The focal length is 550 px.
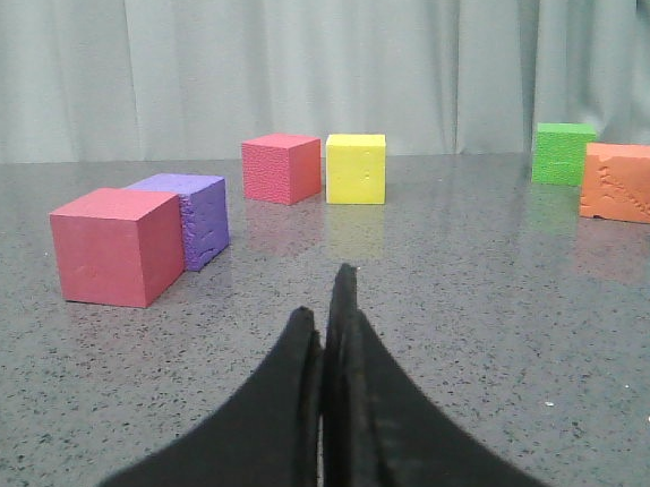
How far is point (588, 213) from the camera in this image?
1.698ft

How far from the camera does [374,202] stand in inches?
22.34

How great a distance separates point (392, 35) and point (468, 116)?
0.153 metres

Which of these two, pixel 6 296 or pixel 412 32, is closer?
pixel 6 296

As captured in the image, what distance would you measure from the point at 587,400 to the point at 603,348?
53mm

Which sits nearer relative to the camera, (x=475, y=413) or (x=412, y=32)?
(x=475, y=413)

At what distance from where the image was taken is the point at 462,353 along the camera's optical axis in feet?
1.011

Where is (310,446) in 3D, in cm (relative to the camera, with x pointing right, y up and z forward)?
(-0.2, -2.8, 7.8)

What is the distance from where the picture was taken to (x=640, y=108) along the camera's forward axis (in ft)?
2.597

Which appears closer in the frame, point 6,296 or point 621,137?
point 6,296

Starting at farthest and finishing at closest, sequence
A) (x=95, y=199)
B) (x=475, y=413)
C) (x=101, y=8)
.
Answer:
(x=101, y=8), (x=95, y=199), (x=475, y=413)

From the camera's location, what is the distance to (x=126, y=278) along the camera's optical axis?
1.178ft

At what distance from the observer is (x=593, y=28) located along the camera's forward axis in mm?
748

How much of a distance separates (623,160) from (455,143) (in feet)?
1.037

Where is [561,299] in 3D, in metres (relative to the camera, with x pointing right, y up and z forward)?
(0.155, -0.037, 0.365)

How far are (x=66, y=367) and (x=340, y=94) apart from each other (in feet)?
1.799

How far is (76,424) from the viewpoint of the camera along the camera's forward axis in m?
0.261

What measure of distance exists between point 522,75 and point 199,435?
0.793 m

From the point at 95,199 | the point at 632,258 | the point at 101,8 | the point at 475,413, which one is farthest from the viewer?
the point at 101,8

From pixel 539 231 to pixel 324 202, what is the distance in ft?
0.700

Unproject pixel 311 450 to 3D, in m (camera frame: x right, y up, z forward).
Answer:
(-0.002, -0.029, 0.079)

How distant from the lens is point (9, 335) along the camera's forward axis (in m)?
0.336

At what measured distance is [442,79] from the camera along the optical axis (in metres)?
0.754
